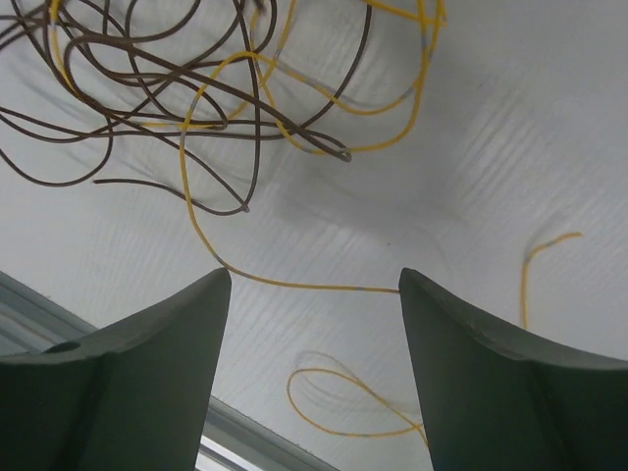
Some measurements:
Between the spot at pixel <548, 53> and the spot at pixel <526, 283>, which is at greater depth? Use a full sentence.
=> Of the two, the spot at pixel <548, 53> and the spot at pixel <526, 283>, the farther is the spot at pixel <526, 283>.
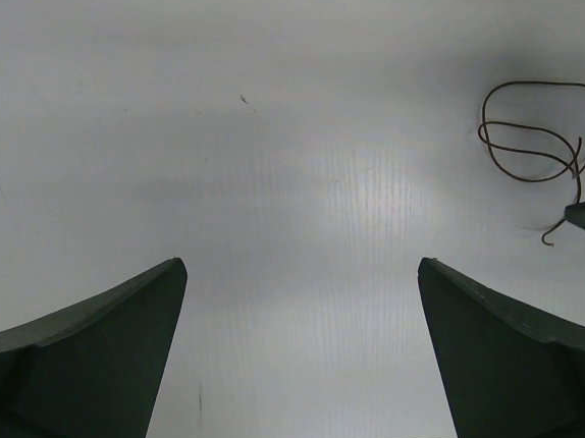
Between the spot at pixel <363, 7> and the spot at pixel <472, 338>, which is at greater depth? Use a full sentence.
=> Of the two, the spot at pixel <363, 7> and the spot at pixel <472, 338>, the farther is the spot at pixel <363, 7>.
